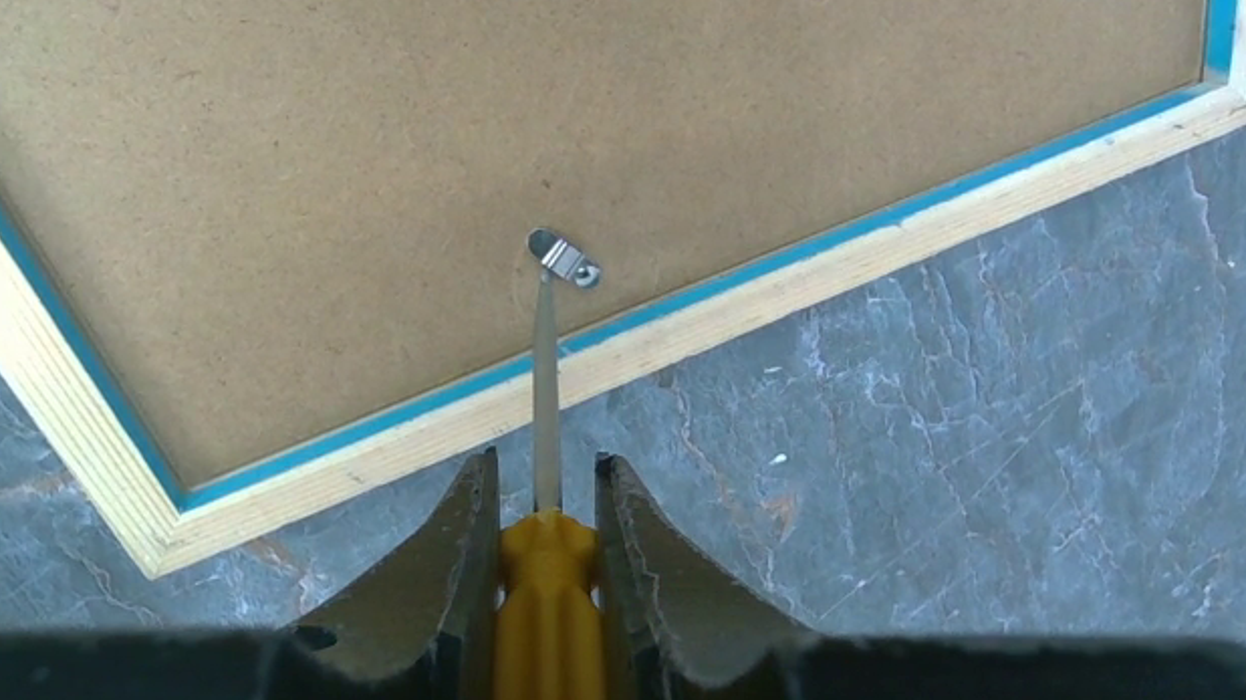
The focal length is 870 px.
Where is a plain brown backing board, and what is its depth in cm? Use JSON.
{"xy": [285, 89], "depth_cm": 18.7}
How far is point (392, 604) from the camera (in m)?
0.08
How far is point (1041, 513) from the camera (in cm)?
33.3
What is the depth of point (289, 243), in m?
0.20
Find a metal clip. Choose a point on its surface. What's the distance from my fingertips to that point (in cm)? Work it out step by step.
Where the fingertips would meet: at (552, 474), depth: about 15.0 cm
Metal clip: at (557, 253), depth: about 22.1 cm
Ahead = object depth - fingertip depth = 22.1 - 15.0 = 7.1 cm
Right of the fingertips: about 0.0 cm
Down from the fingertips: about -4.8 cm
Straight-line distance = sqrt(ahead^2 + right^2 + down^2) = sqrt(7.1^2 + 0.0^2 + (-4.8)^2) = 8.6 cm
